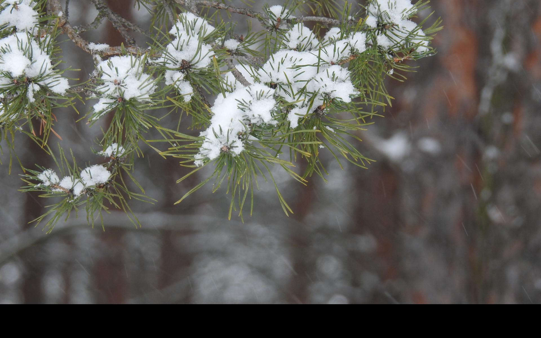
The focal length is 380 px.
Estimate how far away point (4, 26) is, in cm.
39.8
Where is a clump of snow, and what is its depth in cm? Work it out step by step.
Position in the image: (186, 51)
Edge pixels: (177, 89), (195, 15)
Span in pixels = √((195 − 177)² + (89 − 15)²) = 76 px
Actual span ≈ 7.8 cm
Distance from the camera = focal length × actual span / span in pixels = 380 × 7.8 / 76 = 39.0 cm
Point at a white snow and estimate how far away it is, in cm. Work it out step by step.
Position in the image: (292, 84)
Edge pixels: (195, 162), (365, 35)
Span in pixels = √((365 − 195)² + (162 − 35)²) = 212 px
Actual span ≈ 21.6 cm
Distance from the camera = focal length × actual span / span in pixels = 380 × 21.6 / 212 = 38.7 cm
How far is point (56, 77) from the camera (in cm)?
37.7
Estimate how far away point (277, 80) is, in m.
0.386
